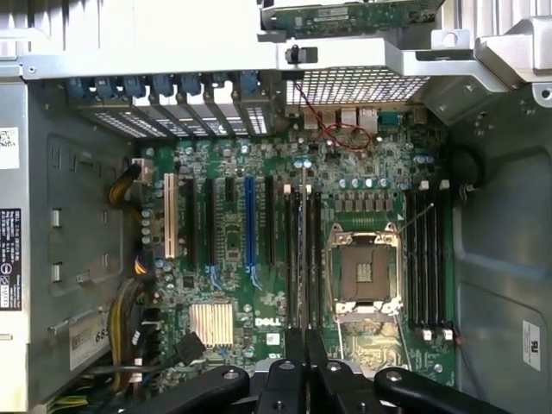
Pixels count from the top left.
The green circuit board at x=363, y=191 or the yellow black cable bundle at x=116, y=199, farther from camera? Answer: the green circuit board
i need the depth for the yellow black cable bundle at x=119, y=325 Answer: about 27.4 cm
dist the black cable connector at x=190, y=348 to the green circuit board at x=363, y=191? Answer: about 22.7 cm
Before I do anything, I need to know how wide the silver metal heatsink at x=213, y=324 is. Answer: about 4.3 cm
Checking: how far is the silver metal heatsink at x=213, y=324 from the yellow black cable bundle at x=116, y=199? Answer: about 15.6 cm
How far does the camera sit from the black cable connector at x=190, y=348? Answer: about 30.5 cm
